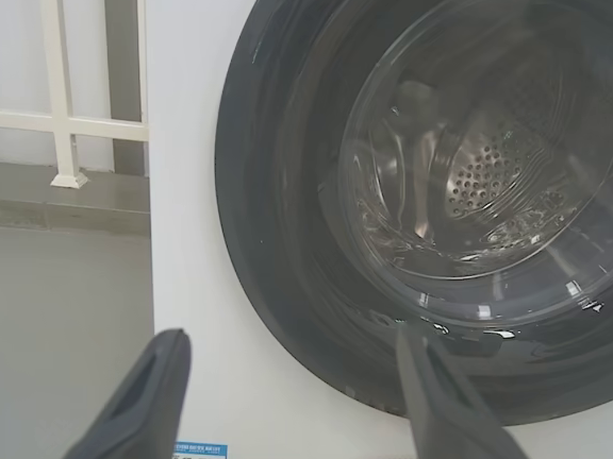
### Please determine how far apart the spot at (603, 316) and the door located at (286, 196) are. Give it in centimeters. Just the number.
31.0

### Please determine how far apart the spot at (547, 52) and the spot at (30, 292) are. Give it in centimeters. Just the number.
94.7

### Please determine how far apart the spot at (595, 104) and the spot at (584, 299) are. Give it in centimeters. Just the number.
17.5

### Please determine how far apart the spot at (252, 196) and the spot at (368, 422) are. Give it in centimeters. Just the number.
29.2

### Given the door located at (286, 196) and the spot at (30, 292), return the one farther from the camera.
spot at (30, 292)

